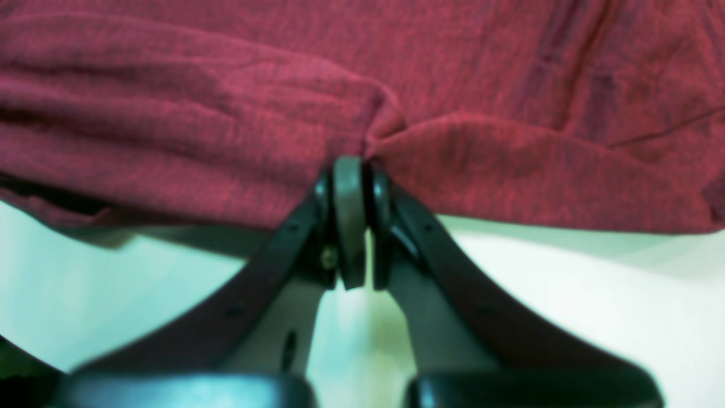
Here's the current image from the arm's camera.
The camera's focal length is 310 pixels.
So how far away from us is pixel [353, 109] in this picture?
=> 5.2 in
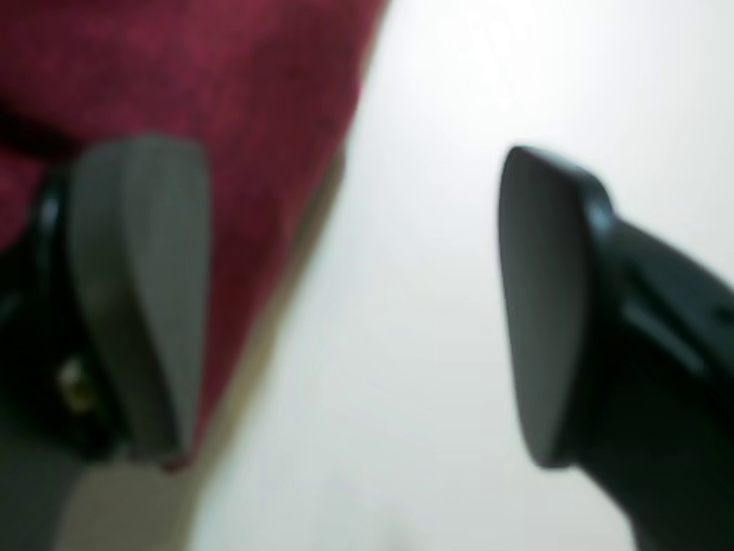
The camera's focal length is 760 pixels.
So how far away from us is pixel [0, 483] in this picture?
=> 2.9 in
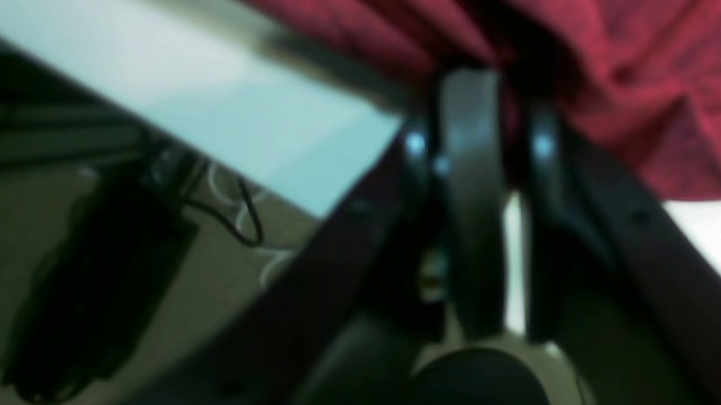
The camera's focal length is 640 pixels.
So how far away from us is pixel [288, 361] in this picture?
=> 2.5 in
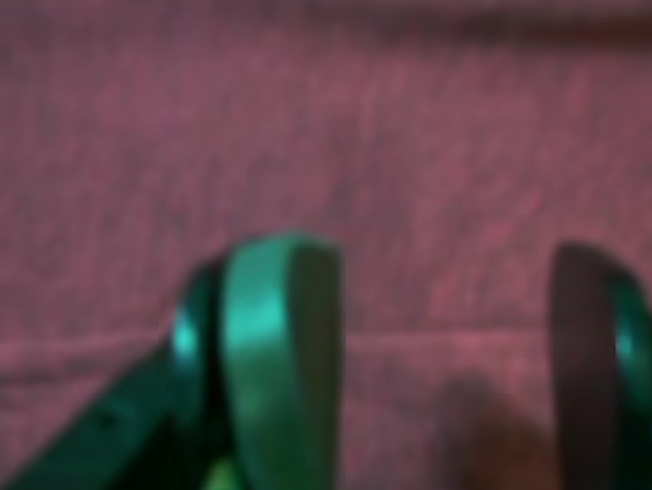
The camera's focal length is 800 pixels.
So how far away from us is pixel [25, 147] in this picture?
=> 8.1 in
